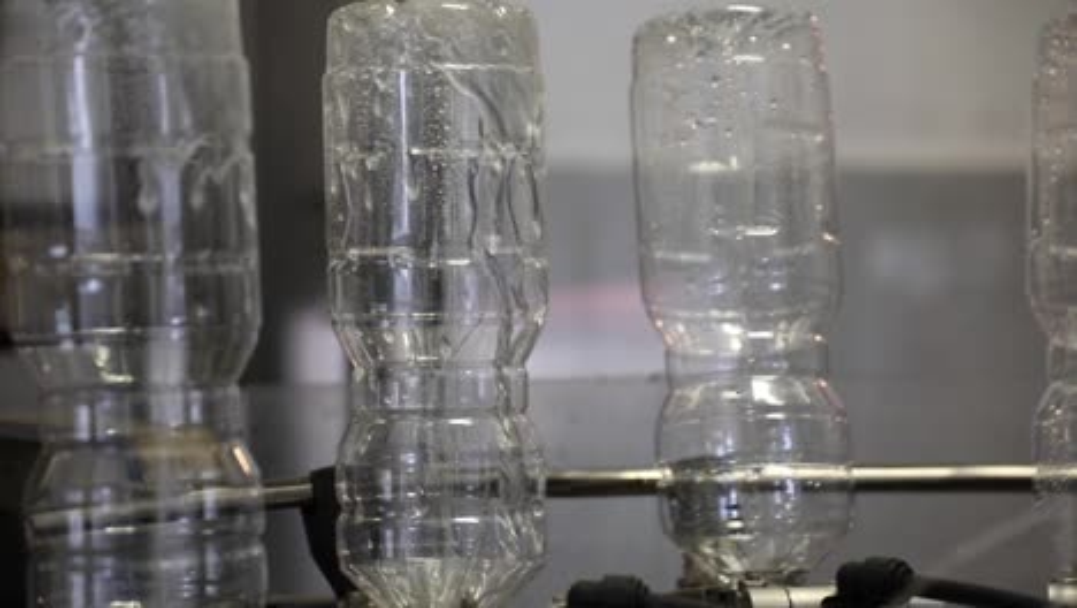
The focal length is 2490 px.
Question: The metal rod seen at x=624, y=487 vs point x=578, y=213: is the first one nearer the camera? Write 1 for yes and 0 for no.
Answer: 1

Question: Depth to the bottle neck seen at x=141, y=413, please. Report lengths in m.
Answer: 0.830 m.

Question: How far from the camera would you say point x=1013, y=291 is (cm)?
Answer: 139.2 cm.

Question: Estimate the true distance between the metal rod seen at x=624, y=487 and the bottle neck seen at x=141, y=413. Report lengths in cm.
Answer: 28.8 cm.

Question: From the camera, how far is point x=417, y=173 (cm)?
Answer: 85.6 cm.

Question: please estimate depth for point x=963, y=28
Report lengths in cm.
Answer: 137.7 cm.

